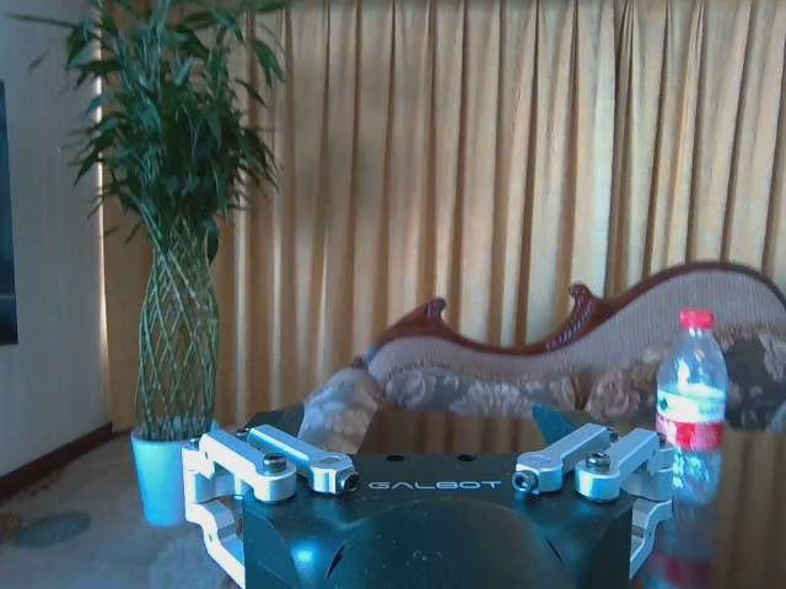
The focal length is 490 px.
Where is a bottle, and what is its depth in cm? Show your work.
Pixel: (692, 377)
Endpoints: (687, 500), (695, 309)
Size in the image = √((695 - 687)² + (500 - 309)²) = 191 px
Actual size ≈ 20.8 cm
Distance from the camera = focal length · actual size / size in the image = 490 · 20.8 / 191 = 53.4 cm
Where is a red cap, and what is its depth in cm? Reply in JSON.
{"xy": [692, 318], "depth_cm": 52.6}
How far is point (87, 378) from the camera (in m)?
2.501
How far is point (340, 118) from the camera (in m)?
2.438
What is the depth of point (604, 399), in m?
1.643
